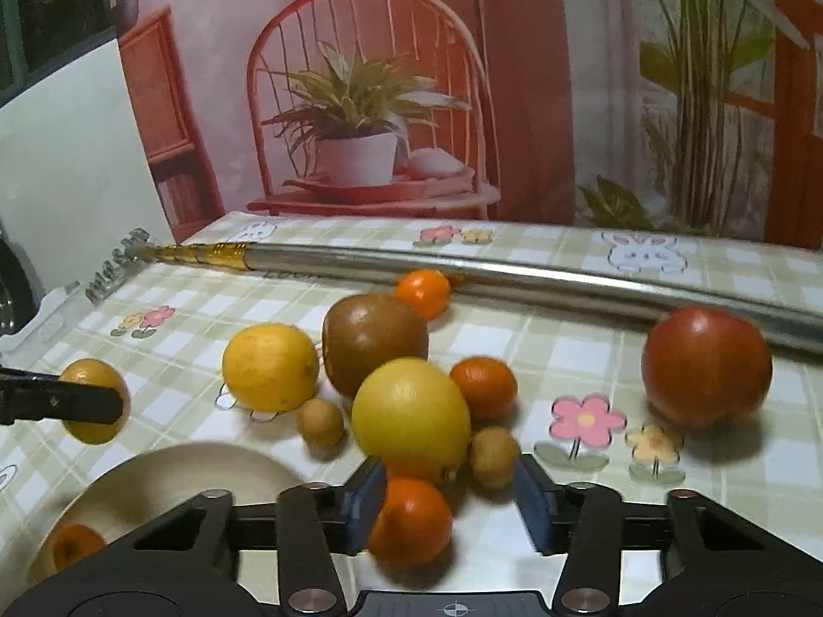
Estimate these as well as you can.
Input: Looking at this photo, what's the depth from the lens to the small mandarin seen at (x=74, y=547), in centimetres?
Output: It's roughly 16.5 cm from the lens.
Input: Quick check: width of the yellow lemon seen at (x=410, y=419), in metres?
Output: It's about 0.057 m across.
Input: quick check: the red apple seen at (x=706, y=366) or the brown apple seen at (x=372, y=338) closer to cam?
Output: That's the red apple.
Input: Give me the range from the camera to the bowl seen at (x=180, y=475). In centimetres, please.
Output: Somewhere near 22.5 cm.
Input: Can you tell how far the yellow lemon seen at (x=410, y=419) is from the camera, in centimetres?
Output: 20.2 cm.
